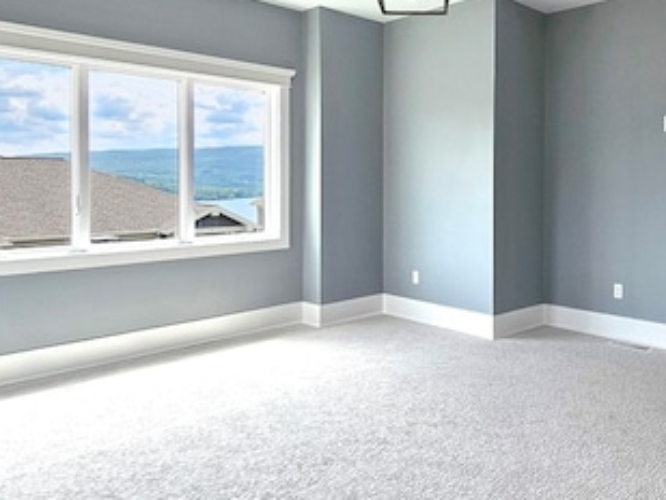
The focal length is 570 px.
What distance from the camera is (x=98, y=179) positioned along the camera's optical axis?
14.6 ft

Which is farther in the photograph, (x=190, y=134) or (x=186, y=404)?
(x=190, y=134)

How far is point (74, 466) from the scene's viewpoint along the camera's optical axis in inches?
117

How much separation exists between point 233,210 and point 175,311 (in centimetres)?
94

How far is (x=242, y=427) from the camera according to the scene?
3.24m

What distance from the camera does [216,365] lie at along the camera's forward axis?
4.32m

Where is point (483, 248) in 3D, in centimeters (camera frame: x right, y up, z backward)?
(126, 2, -459)

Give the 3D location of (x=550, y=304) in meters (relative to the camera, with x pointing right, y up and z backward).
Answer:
(1.95, -0.49, -4.88)

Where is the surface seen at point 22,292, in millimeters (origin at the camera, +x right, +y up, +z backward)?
(-1889, -226, -4197)

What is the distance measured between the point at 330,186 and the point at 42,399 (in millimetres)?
2538

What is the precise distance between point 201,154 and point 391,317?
7.16ft

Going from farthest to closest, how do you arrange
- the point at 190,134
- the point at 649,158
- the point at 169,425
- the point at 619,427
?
the point at 190,134 → the point at 649,158 → the point at 169,425 → the point at 619,427

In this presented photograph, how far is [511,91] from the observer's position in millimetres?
4500

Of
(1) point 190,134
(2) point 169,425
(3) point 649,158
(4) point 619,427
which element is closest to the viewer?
(4) point 619,427

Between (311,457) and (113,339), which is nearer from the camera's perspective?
(311,457)

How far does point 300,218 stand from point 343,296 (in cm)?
81

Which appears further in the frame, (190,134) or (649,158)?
(190,134)

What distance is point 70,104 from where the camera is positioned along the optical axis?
427 centimetres

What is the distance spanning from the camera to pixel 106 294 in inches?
177

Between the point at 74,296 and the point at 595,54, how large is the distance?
4310 millimetres

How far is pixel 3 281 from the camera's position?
4.13 m

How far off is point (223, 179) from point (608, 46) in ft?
11.2

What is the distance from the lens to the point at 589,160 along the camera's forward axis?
447cm
